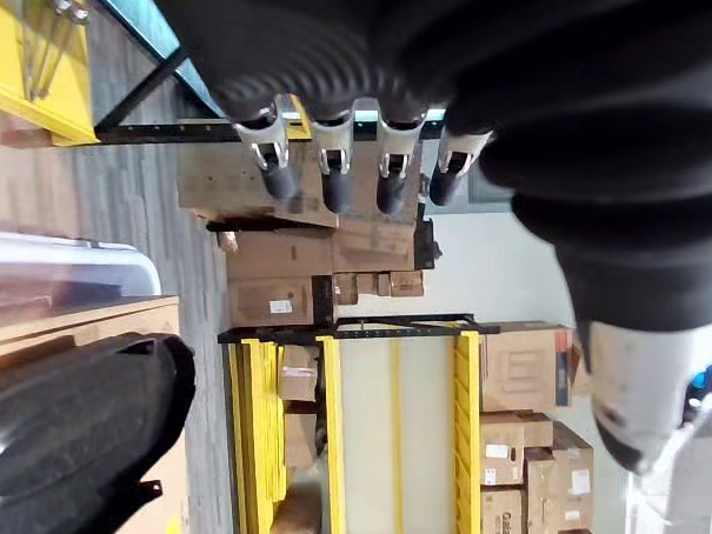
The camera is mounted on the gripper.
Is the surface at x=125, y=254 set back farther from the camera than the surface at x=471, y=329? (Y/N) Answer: N
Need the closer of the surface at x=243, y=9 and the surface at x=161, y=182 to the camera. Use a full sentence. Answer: Comparing the surface at x=243, y=9 with the surface at x=161, y=182, the nearer to the camera is the surface at x=243, y=9.
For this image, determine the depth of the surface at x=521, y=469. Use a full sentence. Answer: Along the camera's viewing axis, the surface at x=521, y=469 is 180.5 centimeters out.
